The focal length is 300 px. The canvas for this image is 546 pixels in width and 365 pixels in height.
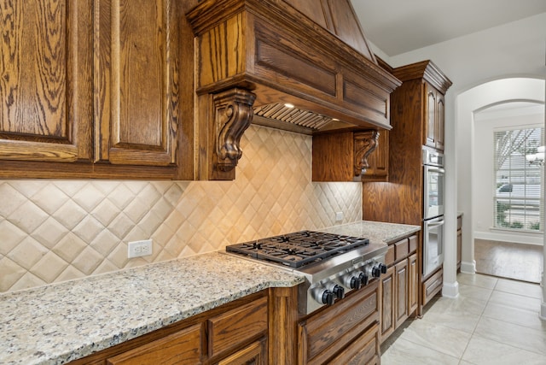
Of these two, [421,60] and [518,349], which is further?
[421,60]

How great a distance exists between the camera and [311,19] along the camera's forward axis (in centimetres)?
169

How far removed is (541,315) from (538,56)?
2640 mm

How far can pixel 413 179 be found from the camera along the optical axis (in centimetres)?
316

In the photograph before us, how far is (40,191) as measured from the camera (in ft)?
4.31

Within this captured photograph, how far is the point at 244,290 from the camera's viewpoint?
1299 millimetres

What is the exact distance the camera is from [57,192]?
1357 millimetres

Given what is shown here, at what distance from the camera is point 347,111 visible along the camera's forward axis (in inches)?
80.4

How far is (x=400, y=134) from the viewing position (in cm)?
327

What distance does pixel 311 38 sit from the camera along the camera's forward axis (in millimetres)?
1724

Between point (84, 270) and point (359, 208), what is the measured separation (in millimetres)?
2786

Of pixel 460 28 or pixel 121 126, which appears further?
pixel 460 28

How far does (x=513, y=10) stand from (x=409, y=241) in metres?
2.50

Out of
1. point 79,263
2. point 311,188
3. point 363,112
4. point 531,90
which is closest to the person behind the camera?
point 79,263

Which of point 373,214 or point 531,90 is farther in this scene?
point 531,90

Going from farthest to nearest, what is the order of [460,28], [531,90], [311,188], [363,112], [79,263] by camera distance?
[531,90] > [460,28] > [311,188] > [363,112] > [79,263]

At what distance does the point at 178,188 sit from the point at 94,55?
809 mm

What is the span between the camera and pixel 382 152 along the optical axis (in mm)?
3092

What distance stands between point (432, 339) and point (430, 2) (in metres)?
3.10

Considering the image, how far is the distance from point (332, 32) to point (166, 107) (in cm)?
115

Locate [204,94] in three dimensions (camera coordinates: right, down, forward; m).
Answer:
(-0.35, -0.45, 1.55)

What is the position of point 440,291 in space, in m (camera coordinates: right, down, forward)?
(2.08, 1.35, 3.73)

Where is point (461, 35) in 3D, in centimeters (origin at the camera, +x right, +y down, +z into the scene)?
(219, -171, 351)
